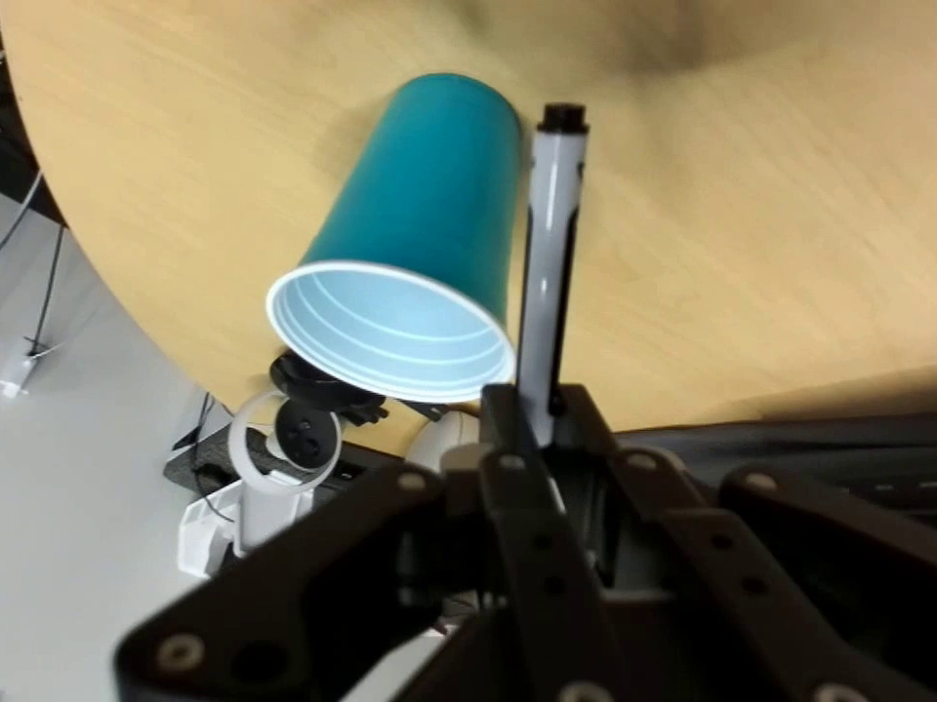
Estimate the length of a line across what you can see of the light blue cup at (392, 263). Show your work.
Real size ≈ 13.3 cm
Edge pixels: (389, 396), (397, 91)
Size in pixels = √((397 - 389)² + (396 - 91)²) = 305 px
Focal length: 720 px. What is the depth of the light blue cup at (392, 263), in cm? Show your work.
Distance = focal length · real size / size in pixels = 720 · 13.3 / 305 = 31.4 cm
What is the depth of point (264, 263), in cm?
47.9
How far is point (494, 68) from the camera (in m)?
0.293
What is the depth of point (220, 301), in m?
0.547
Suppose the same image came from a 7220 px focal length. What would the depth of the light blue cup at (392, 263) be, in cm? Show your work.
Distance = focal length · real size / size in pixels = 7220 · 13.3 / 305 = 314.8 cm
